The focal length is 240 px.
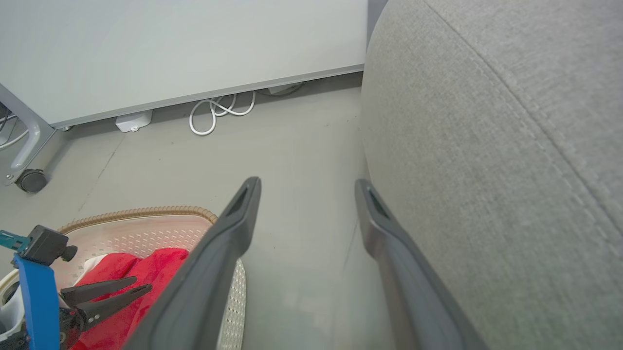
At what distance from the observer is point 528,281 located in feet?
0.302

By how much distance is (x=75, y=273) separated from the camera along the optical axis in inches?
13.67

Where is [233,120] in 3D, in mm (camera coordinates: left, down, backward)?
(216, -147, -674)

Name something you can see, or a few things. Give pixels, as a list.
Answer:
- coiled white cable (214, 111)

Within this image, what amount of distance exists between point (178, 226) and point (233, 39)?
43.1 centimetres

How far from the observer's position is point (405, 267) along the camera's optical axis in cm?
6.5

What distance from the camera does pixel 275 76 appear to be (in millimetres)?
621

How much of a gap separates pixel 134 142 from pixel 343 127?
0.596 m

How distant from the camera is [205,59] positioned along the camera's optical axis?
568 millimetres

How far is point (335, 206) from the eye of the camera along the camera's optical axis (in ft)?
1.545

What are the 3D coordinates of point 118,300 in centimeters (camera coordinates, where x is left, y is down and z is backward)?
(22.4, 15.1, -26.7)

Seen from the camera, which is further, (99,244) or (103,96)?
(103,96)

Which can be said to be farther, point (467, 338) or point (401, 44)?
point (401, 44)

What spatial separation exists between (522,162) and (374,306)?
330 millimetres

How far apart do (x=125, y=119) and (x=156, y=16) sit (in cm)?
34.8

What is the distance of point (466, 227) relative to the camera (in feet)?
0.410

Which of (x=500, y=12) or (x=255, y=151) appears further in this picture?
(x=255, y=151)

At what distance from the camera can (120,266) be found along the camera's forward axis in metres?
0.362
